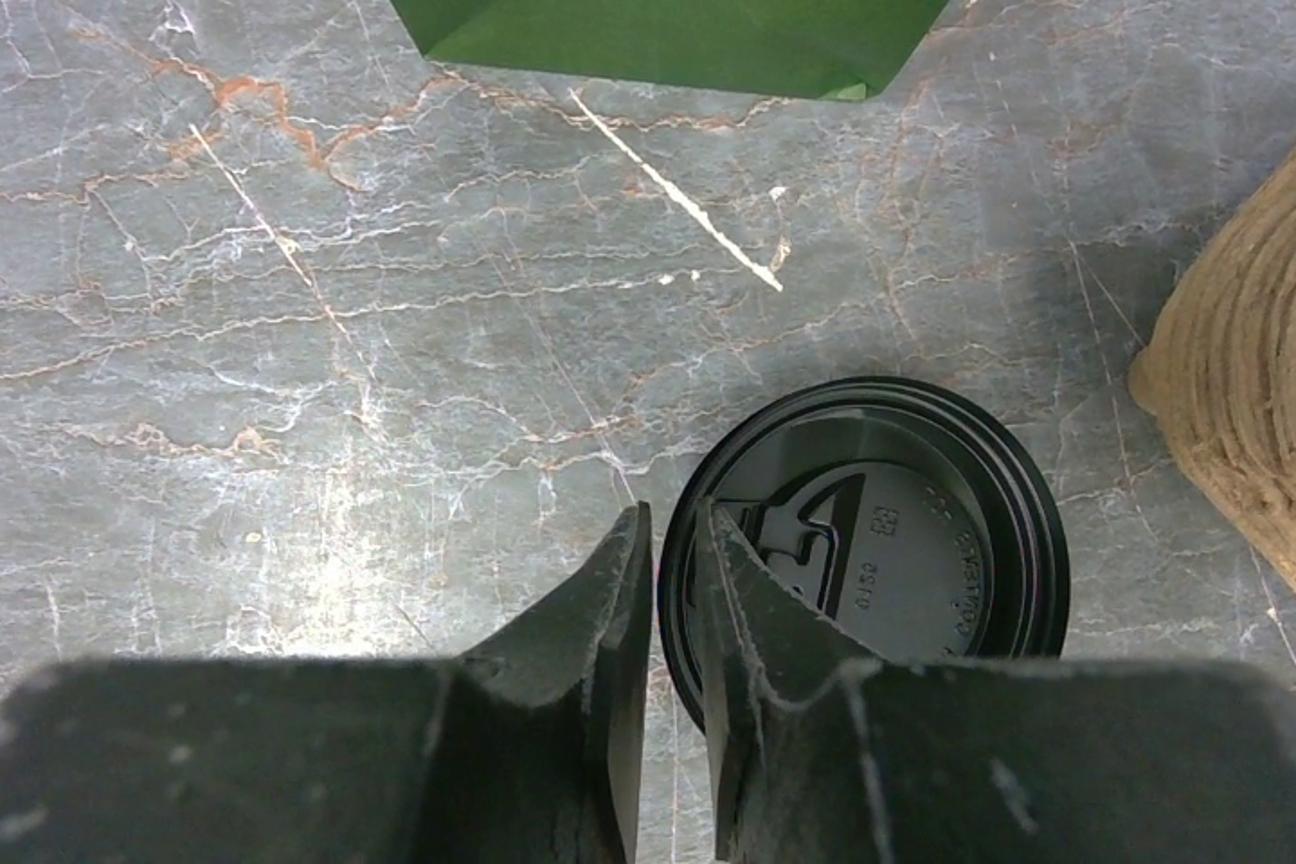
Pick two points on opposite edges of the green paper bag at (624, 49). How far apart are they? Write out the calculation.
True size ≈ 11.1 cm
Opposite edges: (420, 49), (913, 49)
Size in pixels = 913 − 420 = 493 px
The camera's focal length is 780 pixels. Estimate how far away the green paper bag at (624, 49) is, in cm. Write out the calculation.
Depth = focal length × true size / size in pixels = 780 × 11.1 / 493 = 17.6 cm
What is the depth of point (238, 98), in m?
0.182
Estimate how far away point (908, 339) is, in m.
0.191
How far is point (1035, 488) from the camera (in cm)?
17.0
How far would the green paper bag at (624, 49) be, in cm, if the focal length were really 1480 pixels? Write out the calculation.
Depth = focal length × true size / size in pixels = 1480 × 11.1 / 493 = 33.3 cm
